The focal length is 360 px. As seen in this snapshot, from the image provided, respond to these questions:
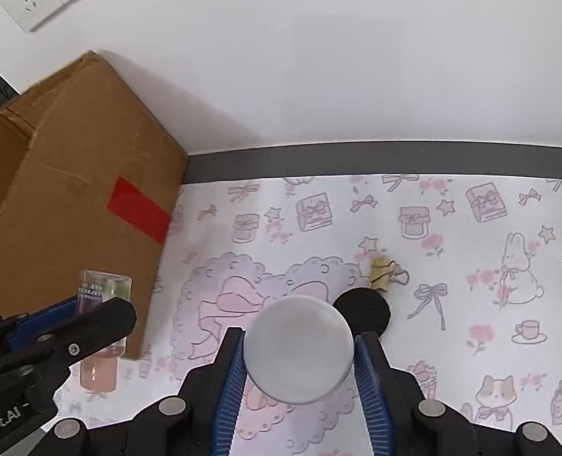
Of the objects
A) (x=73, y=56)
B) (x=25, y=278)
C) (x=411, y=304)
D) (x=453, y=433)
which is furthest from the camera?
(x=73, y=56)

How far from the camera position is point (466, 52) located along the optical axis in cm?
26.6

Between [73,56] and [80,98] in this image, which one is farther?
[73,56]

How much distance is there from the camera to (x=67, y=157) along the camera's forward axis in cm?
29.8

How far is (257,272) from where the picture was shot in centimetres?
38.2

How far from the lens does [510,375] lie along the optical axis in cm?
24.6

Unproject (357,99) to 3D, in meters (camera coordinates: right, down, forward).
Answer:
(0.081, -0.139, 0.359)

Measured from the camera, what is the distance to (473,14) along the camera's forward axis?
0.23 m

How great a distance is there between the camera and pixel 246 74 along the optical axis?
35.2 cm

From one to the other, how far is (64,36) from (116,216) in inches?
8.97

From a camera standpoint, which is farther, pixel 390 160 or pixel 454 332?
pixel 390 160

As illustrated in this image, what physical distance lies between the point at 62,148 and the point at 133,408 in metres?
0.30

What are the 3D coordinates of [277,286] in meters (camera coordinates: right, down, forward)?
(-0.004, 0.060, 0.366)

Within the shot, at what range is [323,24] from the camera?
280 mm

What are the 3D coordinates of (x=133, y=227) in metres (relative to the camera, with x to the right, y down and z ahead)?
(-0.171, -0.002, 0.389)

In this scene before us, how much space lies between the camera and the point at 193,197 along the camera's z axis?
465 mm

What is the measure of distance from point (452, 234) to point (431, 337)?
4.17 inches

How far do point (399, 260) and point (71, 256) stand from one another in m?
0.32

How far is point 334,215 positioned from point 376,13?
212 millimetres

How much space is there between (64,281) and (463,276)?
1.243 ft

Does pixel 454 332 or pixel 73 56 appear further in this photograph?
pixel 73 56

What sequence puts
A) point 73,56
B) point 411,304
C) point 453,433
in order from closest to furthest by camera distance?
1. point 453,433
2. point 411,304
3. point 73,56

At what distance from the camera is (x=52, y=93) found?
1.290 ft
